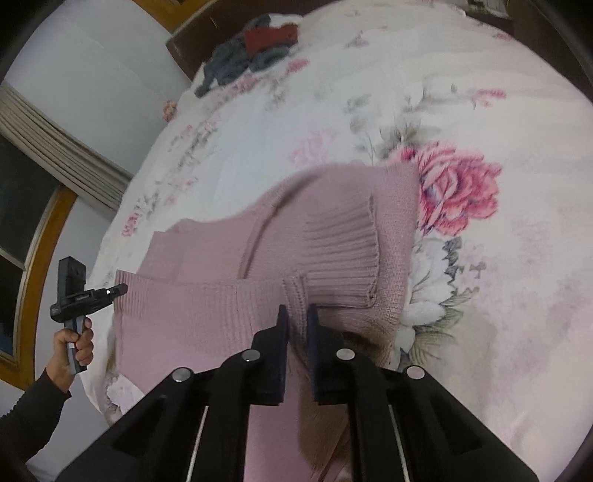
depth at the spot at column 170, row 99:
59.4 inches
floral bed pixel:
column 482, row 297
